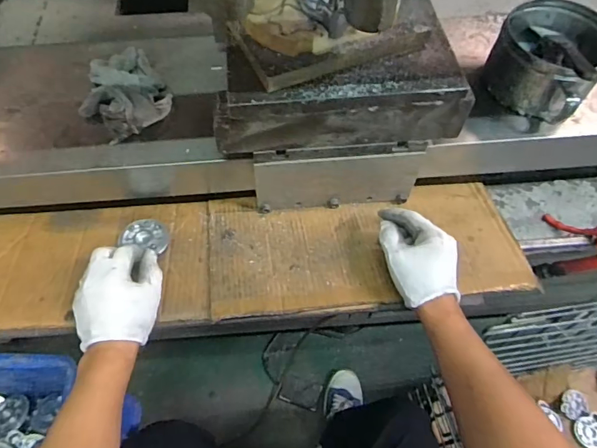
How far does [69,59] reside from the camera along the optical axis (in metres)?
0.631

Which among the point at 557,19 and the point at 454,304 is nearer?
the point at 454,304

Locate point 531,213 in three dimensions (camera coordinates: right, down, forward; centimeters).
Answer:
(34.9, -1.6, 69.6)

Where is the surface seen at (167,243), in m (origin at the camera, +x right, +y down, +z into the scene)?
(-0.173, 0.025, 0.587)

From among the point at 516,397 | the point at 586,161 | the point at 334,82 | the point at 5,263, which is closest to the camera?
the point at 516,397

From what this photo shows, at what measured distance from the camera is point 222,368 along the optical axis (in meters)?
1.246

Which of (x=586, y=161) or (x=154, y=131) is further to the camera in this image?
(x=586, y=161)

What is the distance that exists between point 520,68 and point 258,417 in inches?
40.29

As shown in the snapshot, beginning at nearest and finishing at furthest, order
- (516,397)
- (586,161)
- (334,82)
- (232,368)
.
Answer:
(516,397), (334,82), (586,161), (232,368)

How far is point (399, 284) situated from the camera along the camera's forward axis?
0.515m

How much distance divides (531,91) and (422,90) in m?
0.209

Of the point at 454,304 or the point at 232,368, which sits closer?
the point at 454,304

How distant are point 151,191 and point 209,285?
0.184 metres

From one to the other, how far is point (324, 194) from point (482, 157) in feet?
0.794

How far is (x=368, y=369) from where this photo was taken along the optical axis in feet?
4.193

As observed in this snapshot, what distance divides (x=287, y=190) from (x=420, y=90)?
212 millimetres

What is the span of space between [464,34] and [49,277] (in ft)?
2.241

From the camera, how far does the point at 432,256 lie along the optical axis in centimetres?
50.4

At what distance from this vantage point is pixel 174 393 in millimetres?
1213

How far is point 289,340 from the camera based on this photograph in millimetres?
1310

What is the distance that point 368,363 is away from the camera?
128.9cm

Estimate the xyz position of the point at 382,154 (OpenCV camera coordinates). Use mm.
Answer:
(103, -85, 561)

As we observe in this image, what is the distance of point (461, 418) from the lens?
454 millimetres
